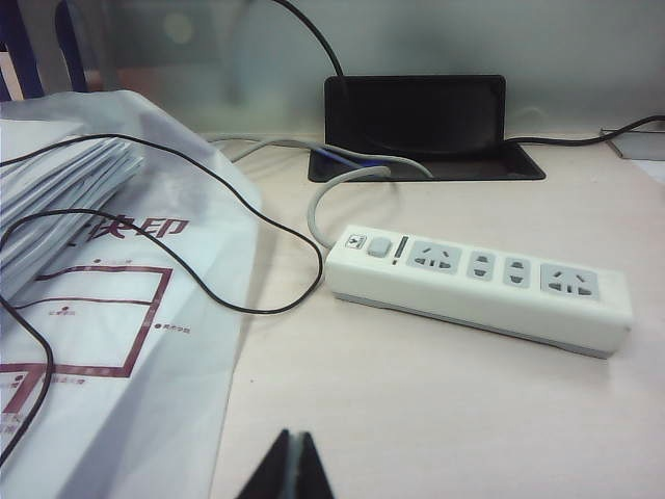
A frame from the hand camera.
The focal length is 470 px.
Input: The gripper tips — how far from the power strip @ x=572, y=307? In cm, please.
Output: roughly 24.3 cm
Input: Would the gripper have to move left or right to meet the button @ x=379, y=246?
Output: right
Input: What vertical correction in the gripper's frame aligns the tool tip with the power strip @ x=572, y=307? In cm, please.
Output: down by 9.0 cm
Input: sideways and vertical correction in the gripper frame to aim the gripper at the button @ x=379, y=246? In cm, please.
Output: right by 3.5 cm; down by 8.4 cm
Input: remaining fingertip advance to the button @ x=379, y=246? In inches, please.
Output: roughly 9.3 in
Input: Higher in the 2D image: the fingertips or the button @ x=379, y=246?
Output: the button @ x=379, y=246
